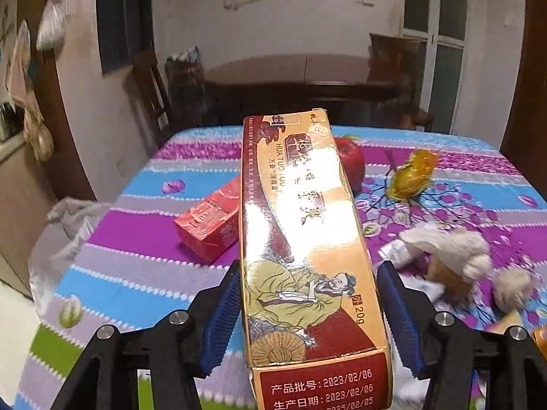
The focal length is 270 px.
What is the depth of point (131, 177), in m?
1.428
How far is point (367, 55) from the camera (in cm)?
187.5
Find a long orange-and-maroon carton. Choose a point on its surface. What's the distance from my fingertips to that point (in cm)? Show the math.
Where the fingertips would meet: pixel (312, 266), depth ≈ 13.1 cm
Long orange-and-maroon carton: pixel (308, 262), depth ≈ 10.2 cm
Forward = object depth − fingertip depth = 10.2 − 13.1 = -2.9 cm
Right of the fingertips ≈ -0.1 cm
Down from the fingertips ≈ -0.9 cm
Total distance = √(forward² + right² + down²) = √((-2.9)² + (-0.1)² + (-0.9)²) = 3.0 cm
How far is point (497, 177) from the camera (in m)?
0.439
